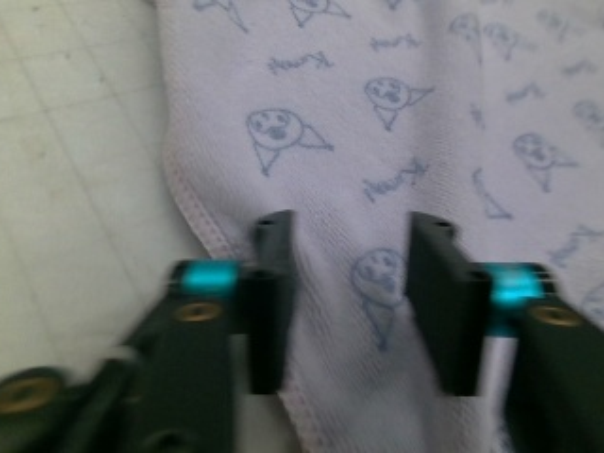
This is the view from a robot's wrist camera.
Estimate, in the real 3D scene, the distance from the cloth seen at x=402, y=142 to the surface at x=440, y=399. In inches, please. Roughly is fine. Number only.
4
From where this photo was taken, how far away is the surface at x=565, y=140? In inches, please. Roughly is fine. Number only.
7
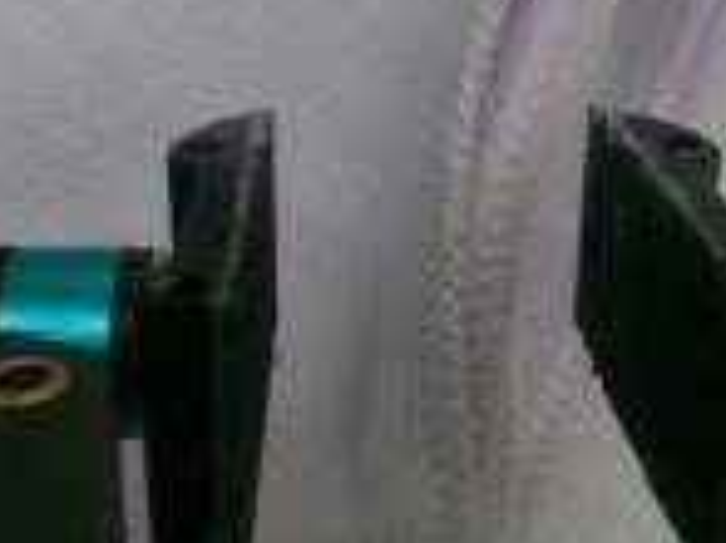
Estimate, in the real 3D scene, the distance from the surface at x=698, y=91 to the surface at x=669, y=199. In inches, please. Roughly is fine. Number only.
4
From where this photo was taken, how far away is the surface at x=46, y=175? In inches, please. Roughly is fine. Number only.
7
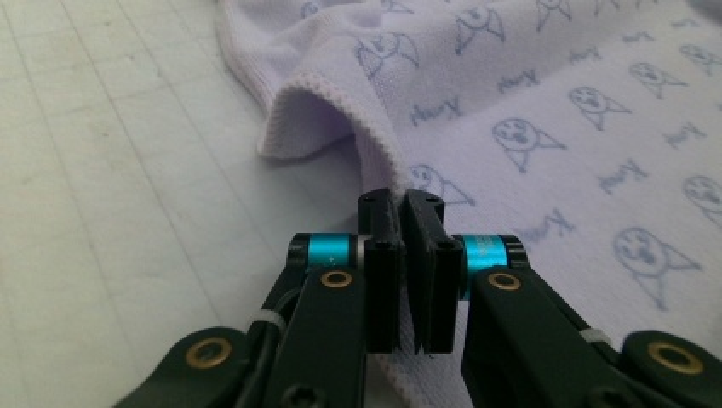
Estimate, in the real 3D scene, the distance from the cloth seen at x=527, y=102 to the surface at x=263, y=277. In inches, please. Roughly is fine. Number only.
6
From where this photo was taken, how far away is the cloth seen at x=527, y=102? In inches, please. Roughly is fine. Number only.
7
